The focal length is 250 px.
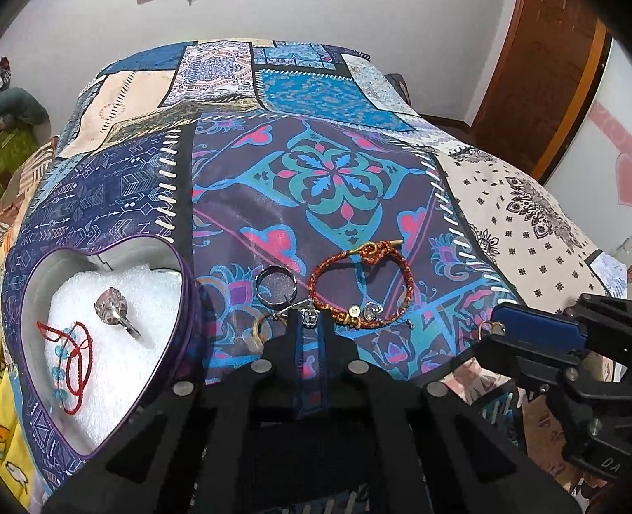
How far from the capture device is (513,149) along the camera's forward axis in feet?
4.179

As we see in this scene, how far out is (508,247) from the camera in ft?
0.534

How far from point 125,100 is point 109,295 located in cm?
46.7

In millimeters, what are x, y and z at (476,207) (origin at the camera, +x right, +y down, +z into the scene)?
(135, -41, 179)

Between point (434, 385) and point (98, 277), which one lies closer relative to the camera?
point (434, 385)

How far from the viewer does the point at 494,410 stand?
103mm

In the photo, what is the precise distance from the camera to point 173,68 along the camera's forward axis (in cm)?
37.2

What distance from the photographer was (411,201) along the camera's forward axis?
0.169 meters

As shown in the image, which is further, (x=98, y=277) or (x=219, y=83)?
(x=219, y=83)

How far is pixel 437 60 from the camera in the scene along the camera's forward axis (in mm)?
1164

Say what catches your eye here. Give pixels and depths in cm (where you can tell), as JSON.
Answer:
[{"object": "small crystal earring", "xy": [309, 316], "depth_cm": 12.3}, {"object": "large-stone ring", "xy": [115, 312]}, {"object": "red braided bracelet", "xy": [360, 285]}, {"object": "patchwork bedspread", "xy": [331, 174], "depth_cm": 16.0}, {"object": "wooden door", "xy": [533, 83]}, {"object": "pale gold ring", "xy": [256, 333]}]

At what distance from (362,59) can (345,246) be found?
2.170 feet

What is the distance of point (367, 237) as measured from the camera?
15.2 cm

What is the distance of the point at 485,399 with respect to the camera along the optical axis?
10.8cm

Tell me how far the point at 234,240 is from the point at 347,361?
89mm

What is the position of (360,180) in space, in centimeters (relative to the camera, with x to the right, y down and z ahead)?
(3.0, -5.0, 16.1)

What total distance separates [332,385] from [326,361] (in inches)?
0.43
